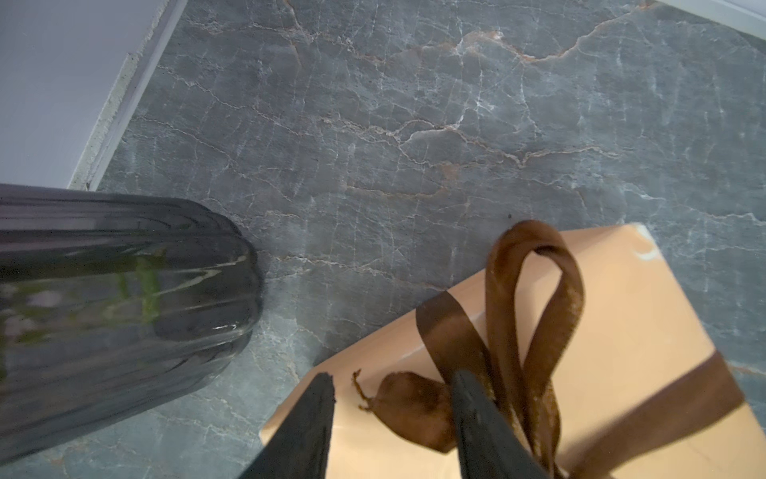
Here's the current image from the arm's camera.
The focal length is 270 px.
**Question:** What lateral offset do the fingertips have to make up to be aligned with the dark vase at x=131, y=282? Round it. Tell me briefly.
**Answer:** 9 centimetres left, approximately.

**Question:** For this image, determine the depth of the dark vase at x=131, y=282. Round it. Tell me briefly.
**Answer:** About 10 centimetres.

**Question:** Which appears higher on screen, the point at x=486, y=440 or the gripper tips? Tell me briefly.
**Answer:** In the photo, the gripper tips appear higher than the point at x=486, y=440.

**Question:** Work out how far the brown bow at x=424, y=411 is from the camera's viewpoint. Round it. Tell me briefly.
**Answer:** Close to 9 centimetres.

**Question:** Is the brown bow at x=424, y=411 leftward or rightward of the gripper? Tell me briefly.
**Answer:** From what I can see, right.

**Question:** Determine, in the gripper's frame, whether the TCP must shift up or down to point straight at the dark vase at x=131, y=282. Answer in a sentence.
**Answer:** The gripper should go up.

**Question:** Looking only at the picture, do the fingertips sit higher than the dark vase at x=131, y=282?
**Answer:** No.

